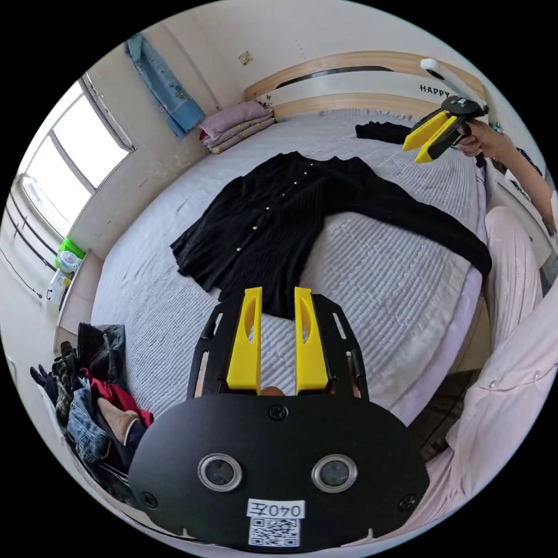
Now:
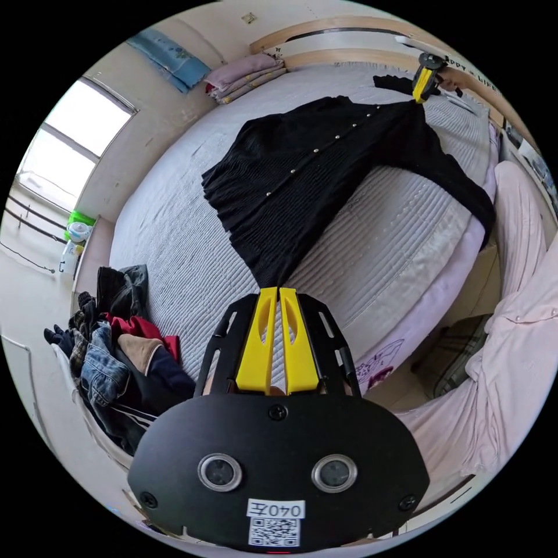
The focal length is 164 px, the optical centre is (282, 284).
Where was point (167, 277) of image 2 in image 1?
[141, 350]
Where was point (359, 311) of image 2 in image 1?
hidden
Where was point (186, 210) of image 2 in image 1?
[162, 279]
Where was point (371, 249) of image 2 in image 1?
hidden
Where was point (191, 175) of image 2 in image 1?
[172, 236]
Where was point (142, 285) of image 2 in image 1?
[119, 349]
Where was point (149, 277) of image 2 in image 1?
[126, 341]
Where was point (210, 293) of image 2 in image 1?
[179, 383]
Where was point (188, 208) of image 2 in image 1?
[163, 277]
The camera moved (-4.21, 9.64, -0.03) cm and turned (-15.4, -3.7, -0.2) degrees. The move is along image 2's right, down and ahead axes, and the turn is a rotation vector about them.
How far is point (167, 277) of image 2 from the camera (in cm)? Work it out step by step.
Same point in image 1: (141, 350)
Lens distortion: too large to triangulate
Depth by eye ≈ 36.9 cm
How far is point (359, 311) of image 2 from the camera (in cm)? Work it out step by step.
Same point in image 1: hidden, so can't triangulate
Depth by eye ≈ 19.1 cm
